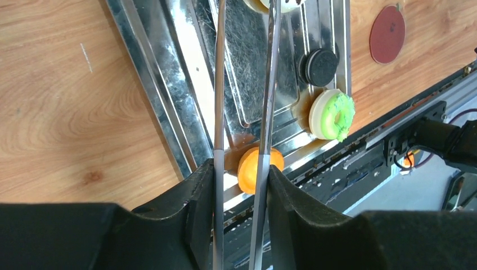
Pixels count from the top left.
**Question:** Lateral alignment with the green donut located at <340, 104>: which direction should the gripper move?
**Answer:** Right

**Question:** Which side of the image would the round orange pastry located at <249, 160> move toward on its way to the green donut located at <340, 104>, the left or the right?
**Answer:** Right

